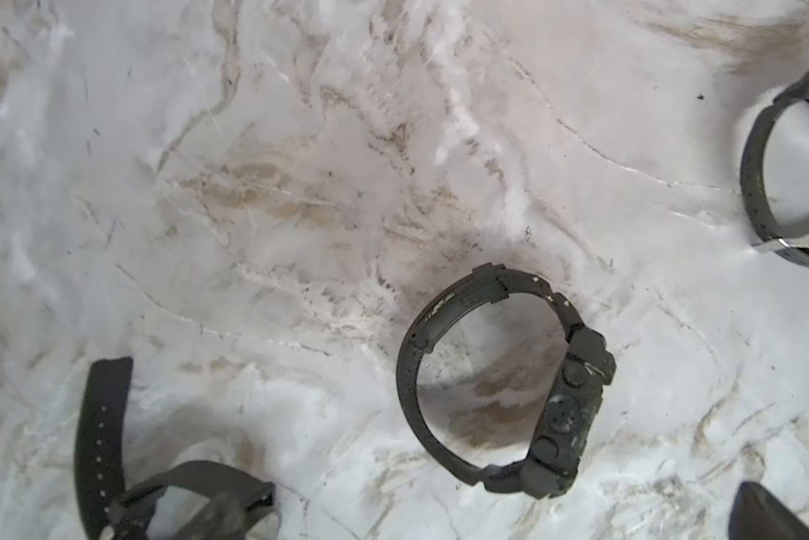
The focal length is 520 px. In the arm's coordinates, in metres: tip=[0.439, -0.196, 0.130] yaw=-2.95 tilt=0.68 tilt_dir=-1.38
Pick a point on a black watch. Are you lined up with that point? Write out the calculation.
Black watch: pixel (504, 384)
Spot straight below the gripper: (476, 421)
Gap right in the image ≈ 0.012 m
Gap up in the image ≈ 0.013 m
Image right, in the arm's axes = (cos(yaw), sin(yaw)) = (cos(-2.95), sin(-2.95)) = (-0.982, -0.190)
Image up, in the arm's axes = (-sin(yaw), cos(yaw)) = (0.190, -0.982)
Move = gap right · image right + gap up · image up = 0.012 · (-0.982, -0.190) + 0.013 · (0.190, -0.982) = (-0.009, -0.015) m
Goal = tip + move = (0.439, -0.196) + (-0.009, -0.015) = (0.430, -0.211) m
Length of the move = √((-0.009)² + (-0.015)²) = 0.017 m
Lined up (within 0.02 m)? 0.017 < 0.02, so yes
